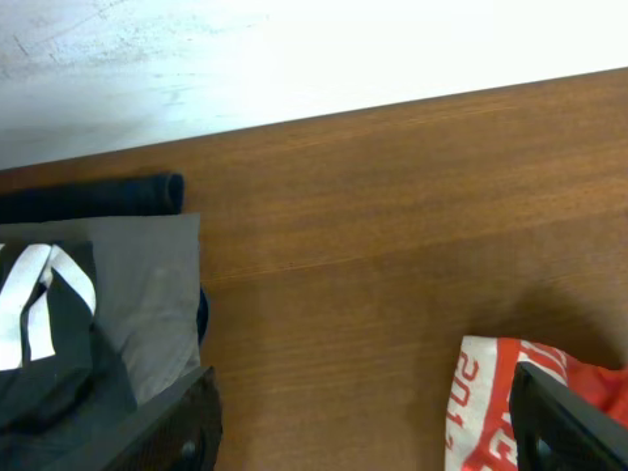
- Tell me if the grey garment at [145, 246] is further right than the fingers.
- No
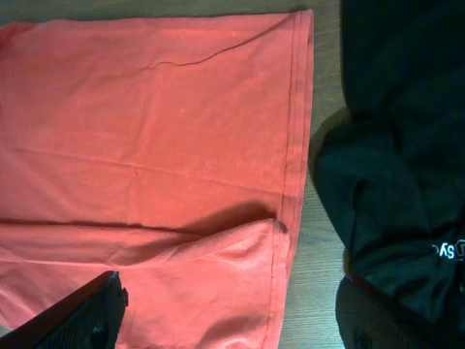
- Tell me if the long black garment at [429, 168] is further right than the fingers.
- Yes
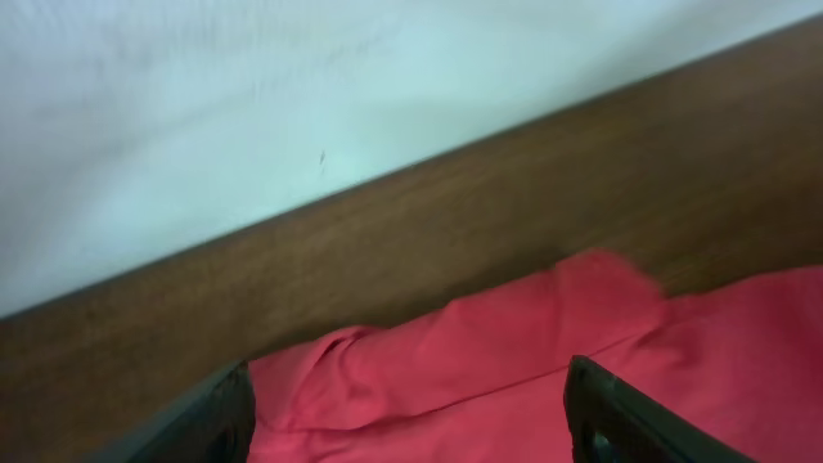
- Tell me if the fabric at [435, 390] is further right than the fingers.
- Yes
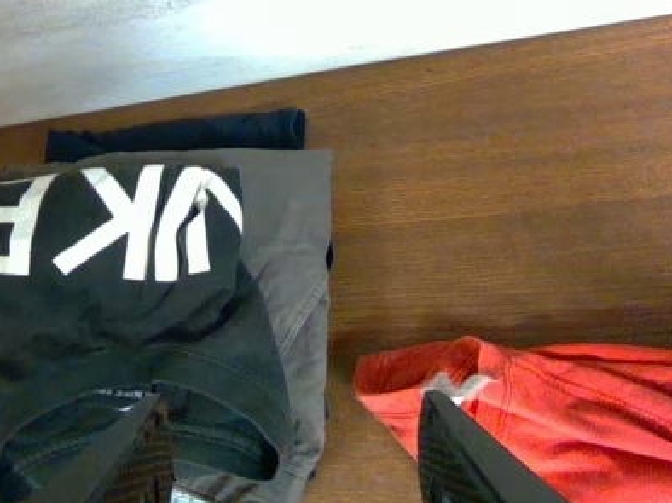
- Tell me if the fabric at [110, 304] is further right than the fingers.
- No
